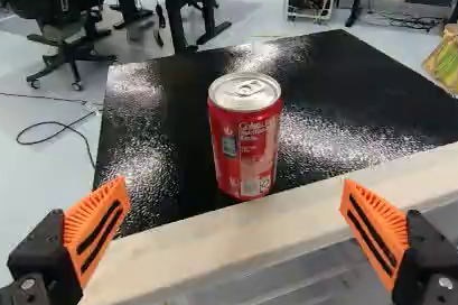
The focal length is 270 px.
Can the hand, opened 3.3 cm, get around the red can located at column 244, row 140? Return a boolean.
false
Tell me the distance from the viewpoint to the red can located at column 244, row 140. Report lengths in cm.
Depth: 19.8 cm.
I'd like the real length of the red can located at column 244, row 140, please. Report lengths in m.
About 0.113 m, I think.
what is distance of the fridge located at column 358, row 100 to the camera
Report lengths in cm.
36.5 cm or so.
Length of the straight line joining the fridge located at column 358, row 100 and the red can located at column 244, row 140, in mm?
It's about 237 mm.
